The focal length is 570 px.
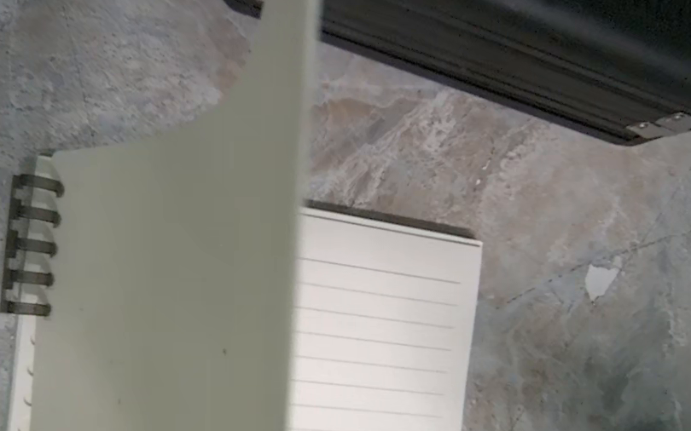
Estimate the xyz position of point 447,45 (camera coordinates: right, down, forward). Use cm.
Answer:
(3.4, -5.5, 22.6)

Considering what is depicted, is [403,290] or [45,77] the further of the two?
[403,290]

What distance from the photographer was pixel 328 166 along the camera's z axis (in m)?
0.239

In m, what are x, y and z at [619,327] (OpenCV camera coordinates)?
(0.130, 0.053, 0.298)

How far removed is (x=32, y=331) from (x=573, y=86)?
217 millimetres

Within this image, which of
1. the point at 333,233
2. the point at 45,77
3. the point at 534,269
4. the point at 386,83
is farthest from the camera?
the point at 534,269

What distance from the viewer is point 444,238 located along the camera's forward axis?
10.13 inches

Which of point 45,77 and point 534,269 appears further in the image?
point 534,269

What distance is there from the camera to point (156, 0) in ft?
0.709

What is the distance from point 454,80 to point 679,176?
0.464ft

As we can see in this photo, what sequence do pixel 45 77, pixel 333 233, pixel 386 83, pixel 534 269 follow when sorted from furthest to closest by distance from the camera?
pixel 534 269
pixel 386 83
pixel 333 233
pixel 45 77

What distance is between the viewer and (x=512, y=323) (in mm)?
270

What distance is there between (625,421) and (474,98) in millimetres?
164

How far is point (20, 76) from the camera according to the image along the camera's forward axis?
19.1 centimetres

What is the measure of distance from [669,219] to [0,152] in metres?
0.307

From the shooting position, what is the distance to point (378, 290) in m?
0.241

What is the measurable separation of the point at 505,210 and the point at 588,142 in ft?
0.184

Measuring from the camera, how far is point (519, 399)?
0.268 meters

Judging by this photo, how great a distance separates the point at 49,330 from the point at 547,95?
21.1cm

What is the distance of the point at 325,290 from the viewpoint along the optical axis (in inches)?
9.08

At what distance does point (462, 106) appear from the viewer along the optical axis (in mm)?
270

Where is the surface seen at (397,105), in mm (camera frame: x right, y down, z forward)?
(20, -41, 256)

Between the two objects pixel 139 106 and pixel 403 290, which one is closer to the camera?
pixel 139 106
